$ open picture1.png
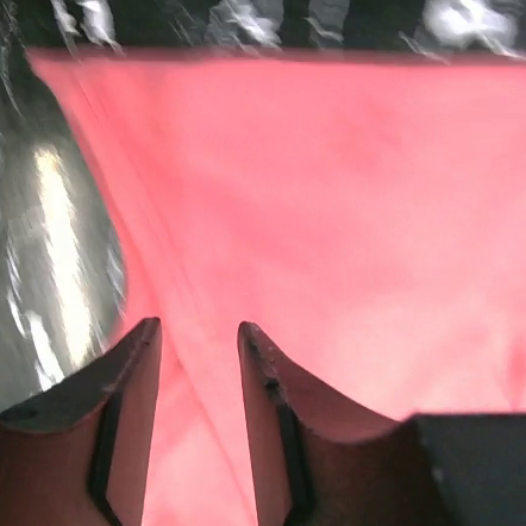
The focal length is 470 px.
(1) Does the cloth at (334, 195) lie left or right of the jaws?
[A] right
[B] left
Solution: [A]
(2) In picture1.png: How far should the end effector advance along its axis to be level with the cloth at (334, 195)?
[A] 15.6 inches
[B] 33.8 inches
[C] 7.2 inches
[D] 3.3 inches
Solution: [D]
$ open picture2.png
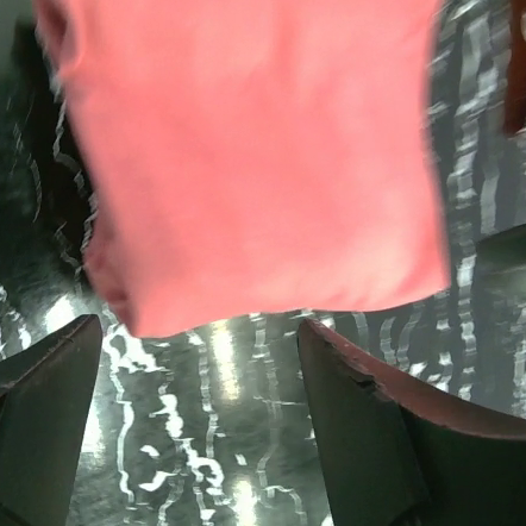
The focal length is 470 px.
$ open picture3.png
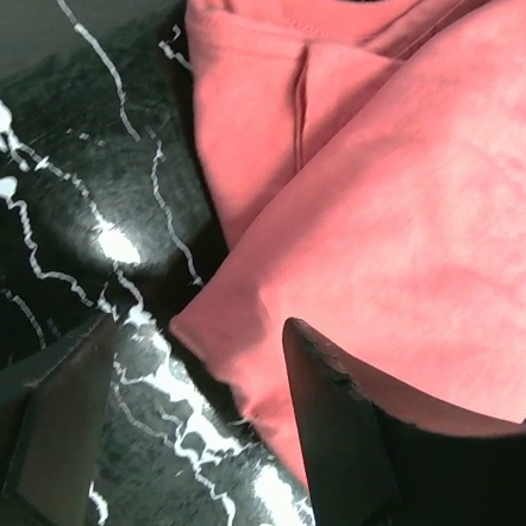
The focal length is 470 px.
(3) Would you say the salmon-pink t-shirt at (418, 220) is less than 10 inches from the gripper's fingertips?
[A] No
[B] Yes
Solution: [B]
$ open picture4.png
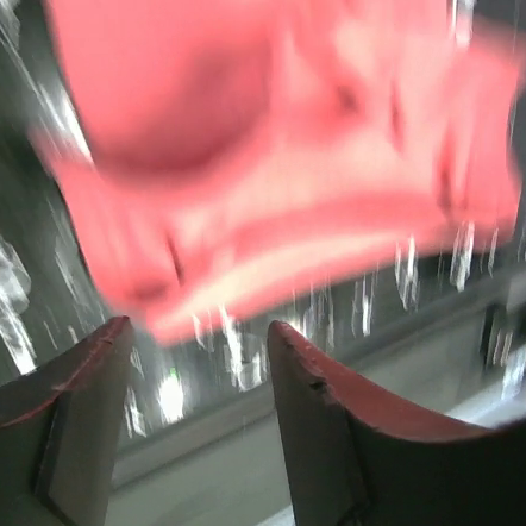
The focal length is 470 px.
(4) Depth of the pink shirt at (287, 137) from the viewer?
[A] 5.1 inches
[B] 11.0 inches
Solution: [B]
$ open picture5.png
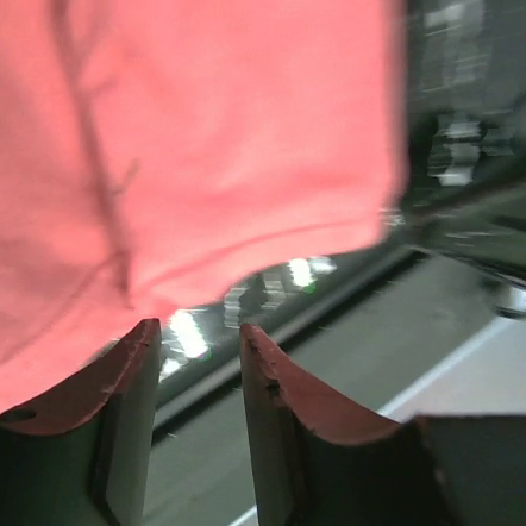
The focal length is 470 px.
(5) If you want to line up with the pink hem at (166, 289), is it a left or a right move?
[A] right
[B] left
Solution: [B]
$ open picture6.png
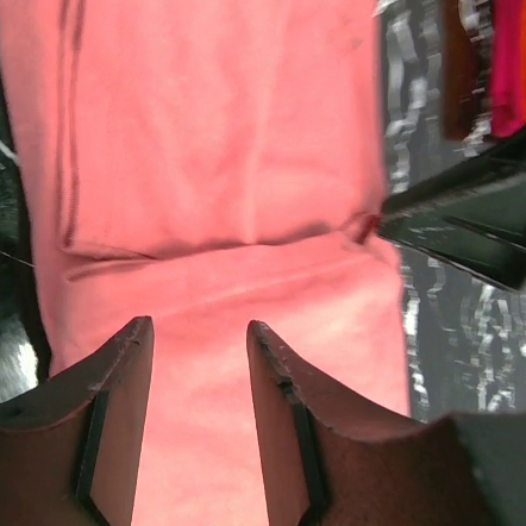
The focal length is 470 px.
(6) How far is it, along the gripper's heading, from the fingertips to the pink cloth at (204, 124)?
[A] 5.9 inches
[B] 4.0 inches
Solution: [B]
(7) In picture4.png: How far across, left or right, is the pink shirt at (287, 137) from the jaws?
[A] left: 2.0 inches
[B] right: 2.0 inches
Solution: [B]
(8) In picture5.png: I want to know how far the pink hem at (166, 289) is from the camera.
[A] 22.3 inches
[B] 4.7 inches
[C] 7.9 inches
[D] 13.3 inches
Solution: [C]
